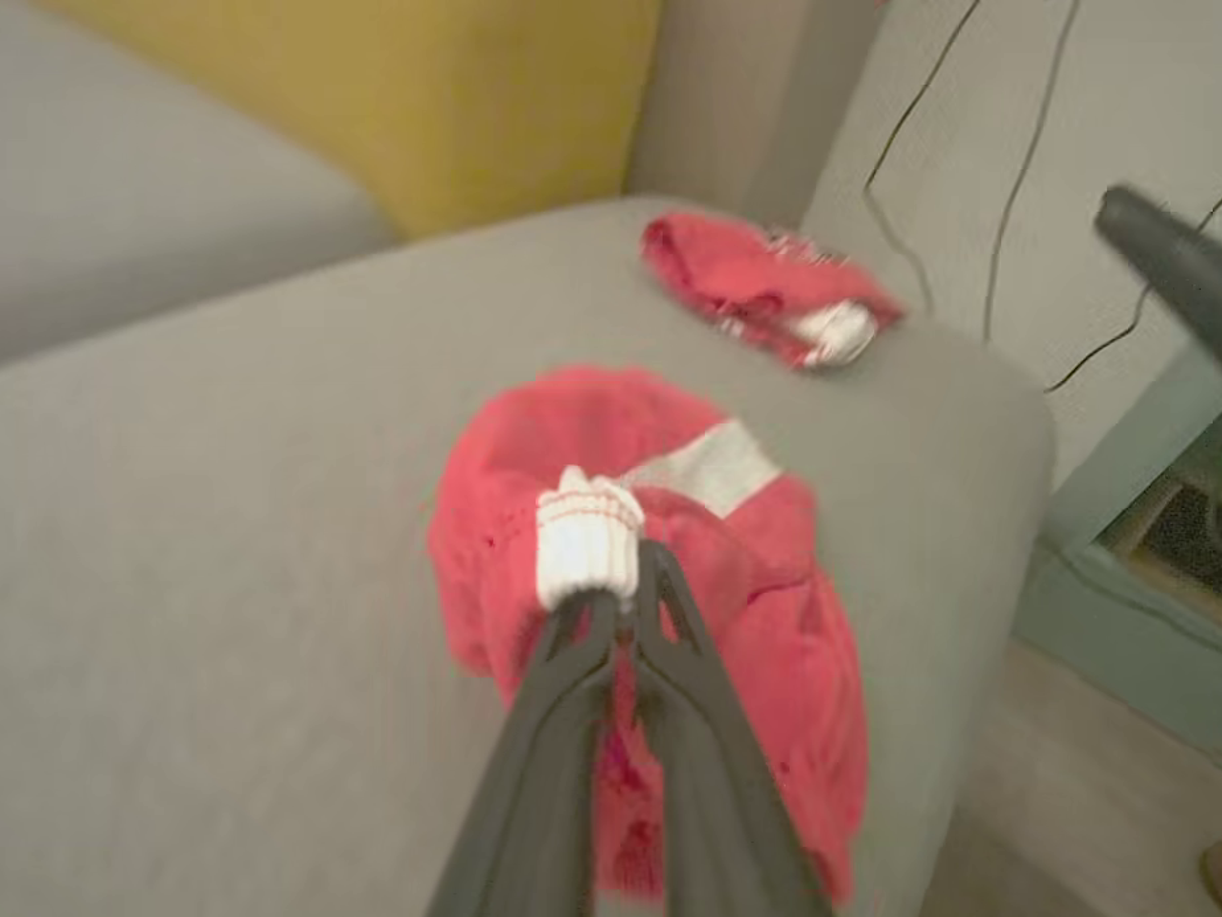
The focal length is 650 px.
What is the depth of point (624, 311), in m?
0.44
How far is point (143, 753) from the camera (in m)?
0.19
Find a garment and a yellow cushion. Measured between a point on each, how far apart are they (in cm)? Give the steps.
Garment: at (787, 295), depth ≈ 46.1 cm
Yellow cushion: at (458, 97), depth ≈ 60.7 cm
Difference in the image plane ≈ 36.4 cm
Depth difference = 60.7 - 46.1 = 14.6 cm
Straight-line distance = √(difference in the image plane² + depth difference²) = √(36.4² + 14.6²) = 39.2 cm
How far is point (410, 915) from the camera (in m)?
0.18
